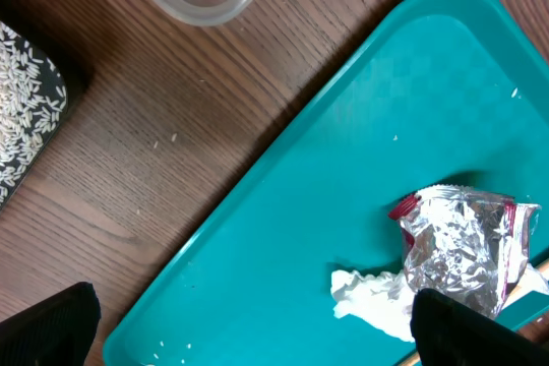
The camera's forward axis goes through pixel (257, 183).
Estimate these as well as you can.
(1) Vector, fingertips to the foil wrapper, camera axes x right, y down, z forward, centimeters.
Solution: (14.7, -0.5, 13.6)
